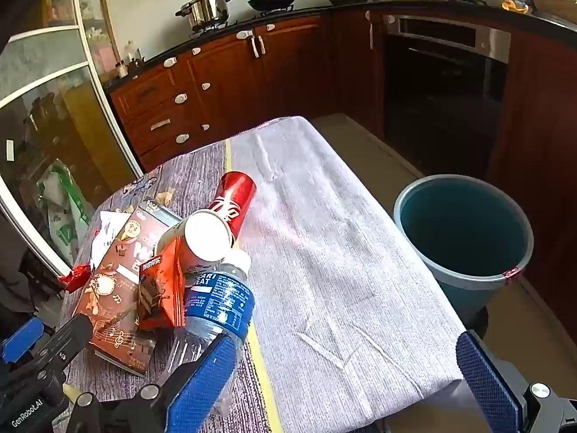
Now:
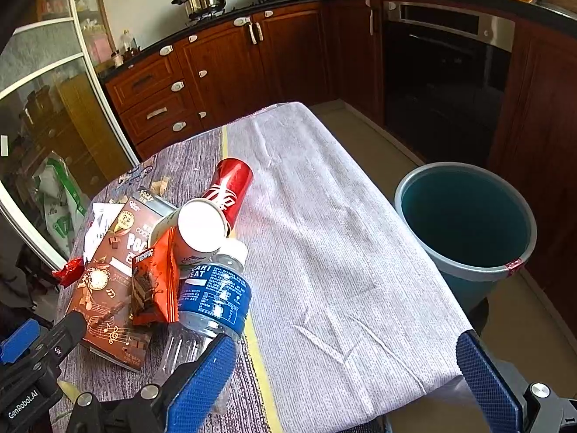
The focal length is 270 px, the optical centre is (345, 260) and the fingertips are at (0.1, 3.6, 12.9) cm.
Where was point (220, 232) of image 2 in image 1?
[225, 242]
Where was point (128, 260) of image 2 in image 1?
[134, 268]
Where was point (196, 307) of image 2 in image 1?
[202, 313]
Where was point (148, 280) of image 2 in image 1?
[155, 286]
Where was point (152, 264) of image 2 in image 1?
[159, 271]
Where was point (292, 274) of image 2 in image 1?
[293, 283]
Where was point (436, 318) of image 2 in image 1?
[433, 325]
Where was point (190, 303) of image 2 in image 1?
[196, 309]
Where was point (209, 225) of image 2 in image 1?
[214, 236]
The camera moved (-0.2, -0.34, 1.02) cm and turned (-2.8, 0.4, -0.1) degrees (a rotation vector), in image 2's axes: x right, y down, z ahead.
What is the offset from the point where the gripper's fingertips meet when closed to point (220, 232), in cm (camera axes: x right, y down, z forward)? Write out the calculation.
In image 1: (225, 242)
Lens distortion: small
Corrected for the turn = (225, 242) rotated by (2.8, -0.4, 0.1) degrees = (222, 228)
Parallax in y = 228 − 232 = -4 px, too small to triangulate
Depth by eye ≈ 23.6 cm
Right of the camera ≈ -11.8 cm
Down from the camera ≈ -2.7 cm
Offset = (right, down, depth) − fingertips = (-11.8, -2.7, 23.6) − (0.1, 3.6, 12.9) = (-11.9, -6.3, 10.7) cm
If I closed now, would that point be between the fingertips? no
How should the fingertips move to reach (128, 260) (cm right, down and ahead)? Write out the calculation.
In image 1: (134, 268)
Lens distortion: too large to triangulate
Depth by eye ≈ 22.3 cm
Right of the camera ≈ -23.7 cm
Down from the camera ≈ 0.1 cm
Offset = (right, down, depth) − fingertips = (-23.7, 0.1, 22.3) − (0.1, 3.6, 12.9) = (-23.8, -3.5, 9.4) cm
If I closed now, would that point be between the fingertips? no
